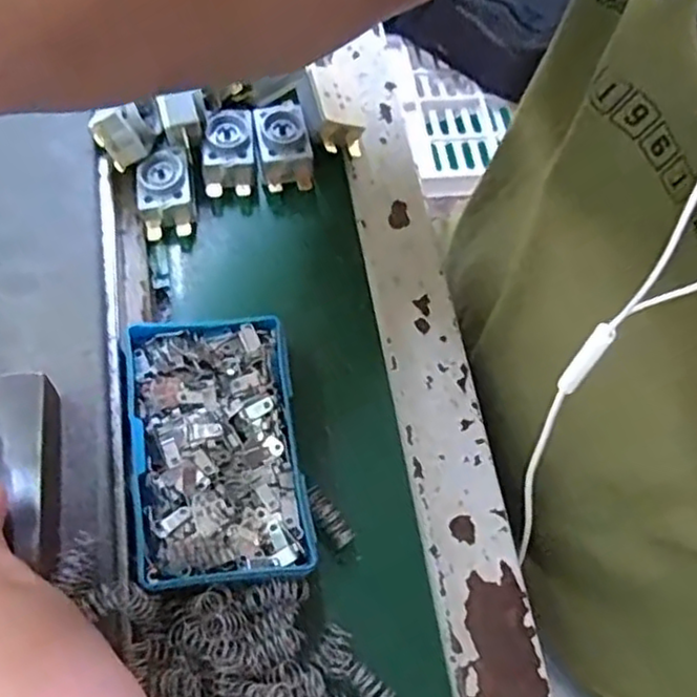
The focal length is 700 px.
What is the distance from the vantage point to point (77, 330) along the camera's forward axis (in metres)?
0.291

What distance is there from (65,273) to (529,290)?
0.686 ft

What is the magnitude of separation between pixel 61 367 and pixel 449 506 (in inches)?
7.06

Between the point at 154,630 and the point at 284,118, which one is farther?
the point at 284,118

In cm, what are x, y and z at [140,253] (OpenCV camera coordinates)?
(-10.6, -4.7, 34.6)

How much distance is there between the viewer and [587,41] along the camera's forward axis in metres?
0.302

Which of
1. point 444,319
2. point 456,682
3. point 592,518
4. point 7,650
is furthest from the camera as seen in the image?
point 444,319

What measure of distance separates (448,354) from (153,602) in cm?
17.9

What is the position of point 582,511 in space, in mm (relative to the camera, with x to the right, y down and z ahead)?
(102, 74, 321)

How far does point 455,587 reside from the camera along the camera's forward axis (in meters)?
0.298

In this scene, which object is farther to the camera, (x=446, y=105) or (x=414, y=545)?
(x=446, y=105)

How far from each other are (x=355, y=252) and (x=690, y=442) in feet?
0.574

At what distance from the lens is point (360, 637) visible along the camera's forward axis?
320 millimetres

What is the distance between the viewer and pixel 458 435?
0.330m

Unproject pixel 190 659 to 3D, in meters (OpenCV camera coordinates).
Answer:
(-0.060, 0.117, 0.249)

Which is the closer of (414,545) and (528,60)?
(414,545)

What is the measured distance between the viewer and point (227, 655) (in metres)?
0.254

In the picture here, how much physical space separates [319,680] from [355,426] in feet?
0.413

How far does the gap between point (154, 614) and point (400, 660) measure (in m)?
0.121

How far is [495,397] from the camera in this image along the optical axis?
35.2 cm

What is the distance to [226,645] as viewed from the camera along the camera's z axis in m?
0.255

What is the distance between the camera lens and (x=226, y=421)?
0.978 feet

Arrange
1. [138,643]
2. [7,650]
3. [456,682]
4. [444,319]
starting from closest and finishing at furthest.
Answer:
[7,650], [138,643], [456,682], [444,319]
